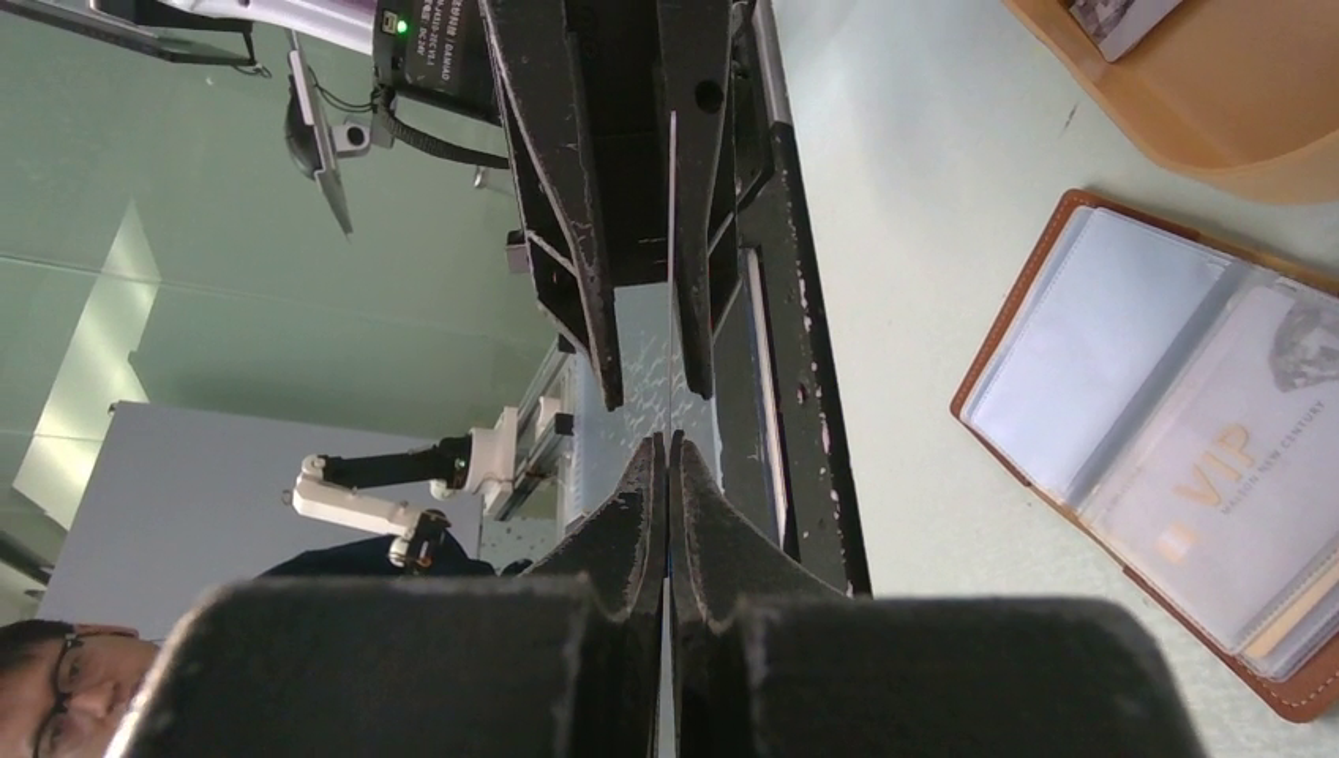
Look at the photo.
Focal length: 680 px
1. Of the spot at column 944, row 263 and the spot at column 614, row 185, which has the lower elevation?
The spot at column 944, row 263.
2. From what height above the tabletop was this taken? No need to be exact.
~9 in.
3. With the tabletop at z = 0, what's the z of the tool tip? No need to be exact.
~7 in.
